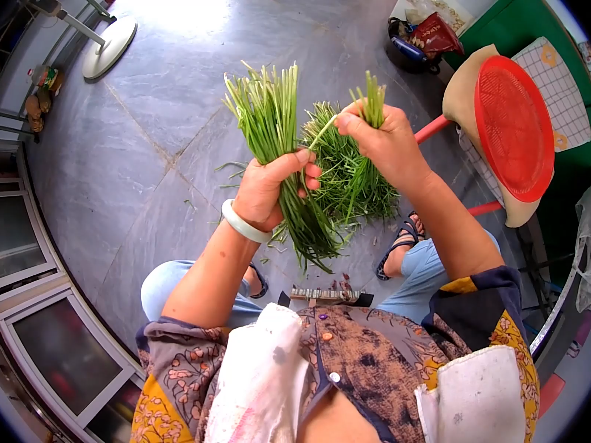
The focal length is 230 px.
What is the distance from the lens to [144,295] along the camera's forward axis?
0.948 feet

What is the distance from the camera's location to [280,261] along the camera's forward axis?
2.453 ft

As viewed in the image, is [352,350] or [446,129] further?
[446,129]

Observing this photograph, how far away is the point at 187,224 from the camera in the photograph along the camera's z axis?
0.730 m

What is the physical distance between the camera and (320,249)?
0.356 meters

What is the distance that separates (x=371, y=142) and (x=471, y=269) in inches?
8.33

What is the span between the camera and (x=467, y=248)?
223mm

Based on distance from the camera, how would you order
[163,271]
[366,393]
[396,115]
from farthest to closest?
[163,271] → [396,115] → [366,393]

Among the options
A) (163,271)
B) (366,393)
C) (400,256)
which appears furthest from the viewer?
(400,256)

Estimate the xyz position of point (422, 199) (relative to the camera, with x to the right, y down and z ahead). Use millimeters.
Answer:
(147, -25, 232)

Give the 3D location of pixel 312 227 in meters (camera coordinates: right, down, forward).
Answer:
(0.024, 0.009, 0.320)

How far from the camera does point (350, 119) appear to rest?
229mm

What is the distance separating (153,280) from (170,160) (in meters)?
0.565

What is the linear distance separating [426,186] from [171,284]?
368 mm

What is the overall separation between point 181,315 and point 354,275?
61.6 centimetres

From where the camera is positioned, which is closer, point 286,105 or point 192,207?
point 286,105

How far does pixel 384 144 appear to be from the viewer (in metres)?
0.212

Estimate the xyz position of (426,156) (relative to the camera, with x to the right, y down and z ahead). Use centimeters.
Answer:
(45.1, -21.9, 66.1)

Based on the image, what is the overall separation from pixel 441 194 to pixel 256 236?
22.8cm

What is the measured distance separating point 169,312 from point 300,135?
0.624m

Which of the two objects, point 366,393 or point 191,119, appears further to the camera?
point 191,119

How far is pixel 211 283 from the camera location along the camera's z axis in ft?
0.845

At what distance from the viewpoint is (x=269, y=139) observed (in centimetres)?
24.9
